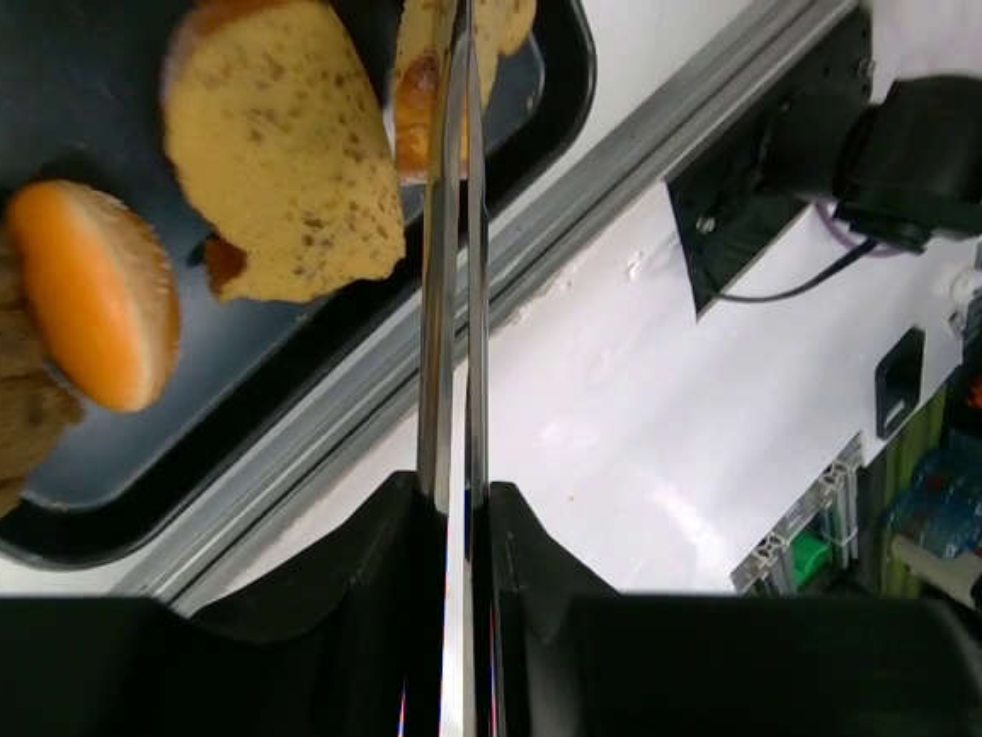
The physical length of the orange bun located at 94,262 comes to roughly 7.9 centimeters.
